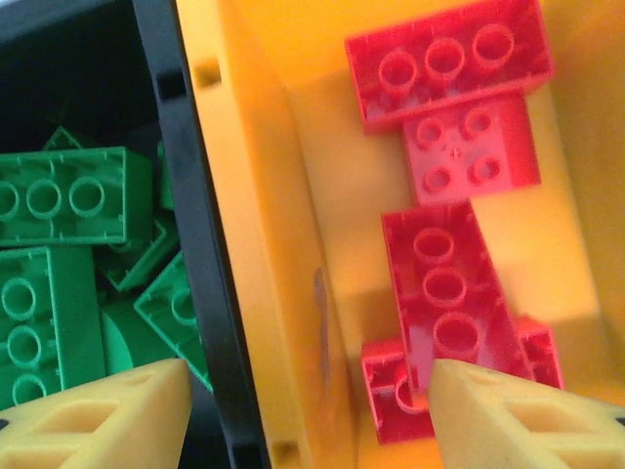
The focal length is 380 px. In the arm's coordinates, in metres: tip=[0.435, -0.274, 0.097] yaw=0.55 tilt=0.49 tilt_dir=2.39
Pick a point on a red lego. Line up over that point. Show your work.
Red lego: pixel (454, 315)
Where the gripper would land: (310, 380)
Offset right in the image: about 0.042 m
Offset up in the image: about 0.011 m
Image right, in the arm's axes = (cos(yaw), sin(yaw)) = (cos(0.55), sin(0.55)) = (0.853, 0.523)
Image up, in the arm's axes = (-sin(yaw), cos(yaw)) = (-0.523, 0.853)
Move = offset right * image right + offset up * image up = 0.042 * (0.853, 0.523) + 0.011 * (-0.523, 0.853) = (0.030, 0.031) m
New position = tip + move = (0.435, -0.274) + (0.030, 0.031) = (0.465, -0.243) m
Distance to move = sqrt(0.030^2 + 0.031^2) = 0.043 m
Lined up before the move (within 0.02 m)? 0.043 >= 0.02, so no
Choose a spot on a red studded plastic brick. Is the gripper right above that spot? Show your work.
Red studded plastic brick: pixel (482, 49)
Where the gripper would land: (310, 380)
Offset right in the image: about 0.054 m
Offset up in the image: about 0.098 m
Image right, in the arm's axes = (cos(yaw), sin(yaw)) = (cos(0.55), sin(0.55)) = (0.853, 0.523)
Image up, in the arm's axes = (-sin(yaw), cos(yaw)) = (-0.523, 0.853)
Move = offset right * image right + offset up * image up = 0.054 * (0.853, 0.523) + 0.098 * (-0.523, 0.853) = (-0.005, 0.112) m
New position = tip + move = (0.435, -0.274) + (-0.005, 0.112) = (0.430, -0.162) m
Distance to move = sqrt((-0.005)^2 + 0.112^2) = 0.112 m
Lined up (within 0.02 m)? 0.112 >= 0.02, so no
